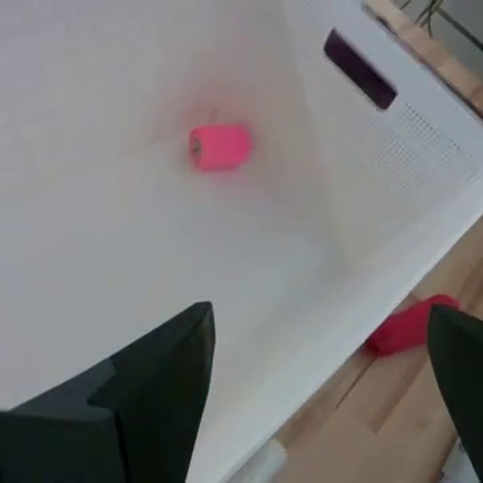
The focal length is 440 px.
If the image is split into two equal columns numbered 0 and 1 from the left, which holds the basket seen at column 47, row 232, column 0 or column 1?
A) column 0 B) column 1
A) column 0
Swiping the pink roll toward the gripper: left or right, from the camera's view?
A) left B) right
B) right
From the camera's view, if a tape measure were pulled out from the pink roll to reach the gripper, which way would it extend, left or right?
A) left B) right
B) right
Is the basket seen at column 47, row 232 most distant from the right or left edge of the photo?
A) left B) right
B) right
